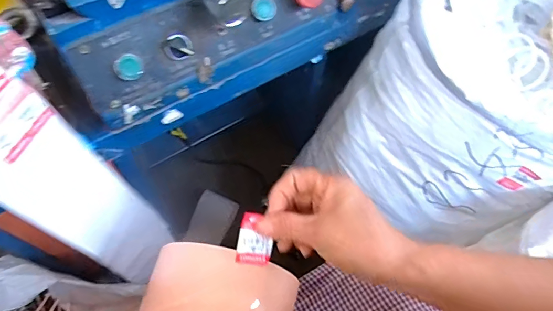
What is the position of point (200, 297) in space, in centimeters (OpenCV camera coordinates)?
(-6.7, 12.6, 34.9)

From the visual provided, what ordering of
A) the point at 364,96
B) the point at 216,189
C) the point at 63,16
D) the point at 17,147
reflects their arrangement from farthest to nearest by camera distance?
the point at 216,189, the point at 364,96, the point at 63,16, the point at 17,147

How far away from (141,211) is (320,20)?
1.091ft

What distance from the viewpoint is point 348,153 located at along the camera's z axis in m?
0.636

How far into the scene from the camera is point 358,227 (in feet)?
0.970

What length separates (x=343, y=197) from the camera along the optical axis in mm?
311

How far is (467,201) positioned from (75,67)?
51.9cm

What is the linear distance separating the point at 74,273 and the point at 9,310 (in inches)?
3.71

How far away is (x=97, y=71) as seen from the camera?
407 mm

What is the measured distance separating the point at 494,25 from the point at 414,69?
0.540ft

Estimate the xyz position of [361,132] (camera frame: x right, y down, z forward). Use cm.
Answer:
(12.9, -3.4, 59.7)

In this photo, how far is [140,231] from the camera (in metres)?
0.501

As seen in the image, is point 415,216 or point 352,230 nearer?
point 352,230

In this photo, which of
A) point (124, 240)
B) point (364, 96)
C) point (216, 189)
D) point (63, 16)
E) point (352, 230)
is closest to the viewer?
point (352, 230)

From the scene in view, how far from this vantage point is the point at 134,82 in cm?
42.8

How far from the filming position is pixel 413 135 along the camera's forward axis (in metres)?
0.520

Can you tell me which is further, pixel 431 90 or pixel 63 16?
pixel 431 90

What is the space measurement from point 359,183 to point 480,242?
0.200m

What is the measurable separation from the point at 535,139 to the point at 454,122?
8.6 centimetres

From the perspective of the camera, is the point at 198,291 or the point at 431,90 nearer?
the point at 198,291

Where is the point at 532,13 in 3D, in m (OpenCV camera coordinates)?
(0.357, -0.197, 0.550)

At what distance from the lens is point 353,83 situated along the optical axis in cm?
61.6

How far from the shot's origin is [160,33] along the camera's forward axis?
0.424m
